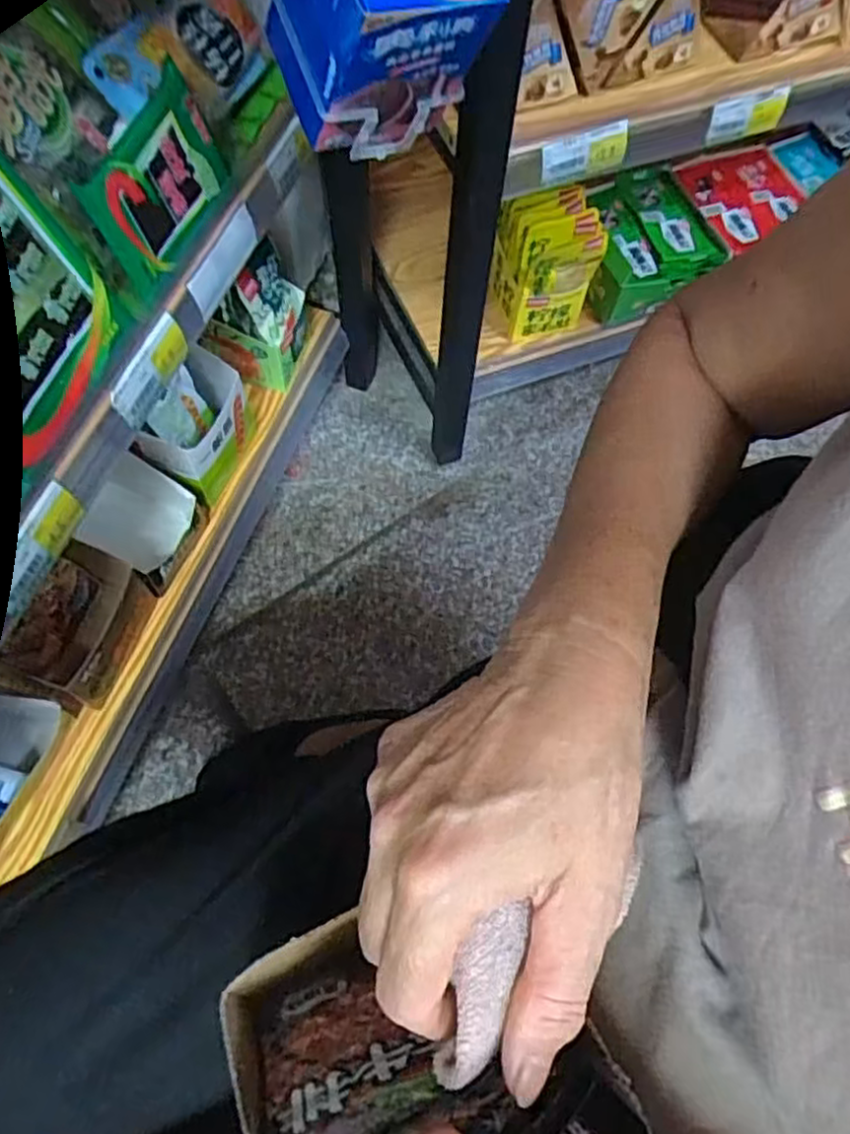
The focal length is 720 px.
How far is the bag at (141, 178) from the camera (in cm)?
47.9
